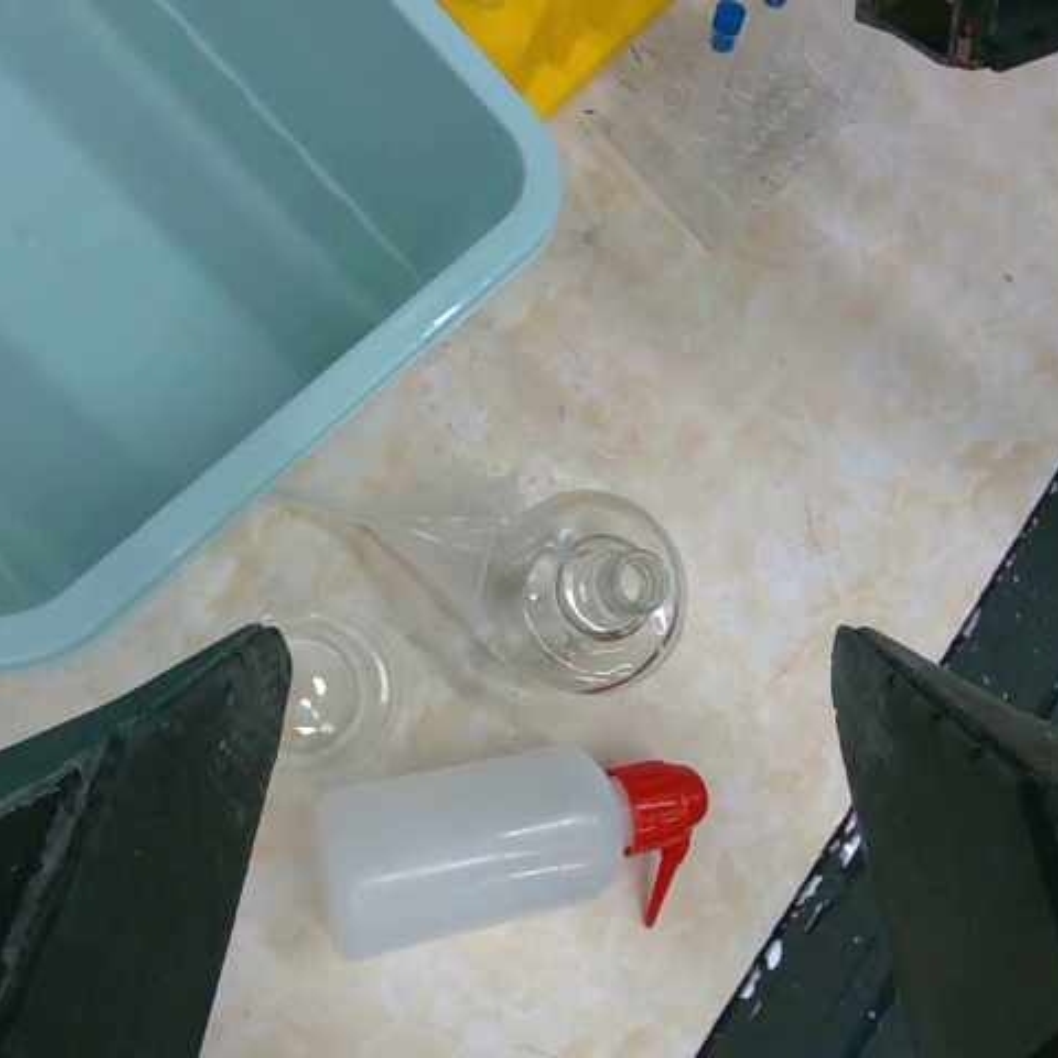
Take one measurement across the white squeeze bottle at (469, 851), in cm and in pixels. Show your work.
Actual size ≈ 14.2 cm
Edges: (323, 868), (695, 825)
Apparent size = sqrt((695 - 323)^2 + (868 - 825)^2) = 374 px
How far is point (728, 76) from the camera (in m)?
0.481
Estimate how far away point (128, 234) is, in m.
0.373
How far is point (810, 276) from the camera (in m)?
0.477
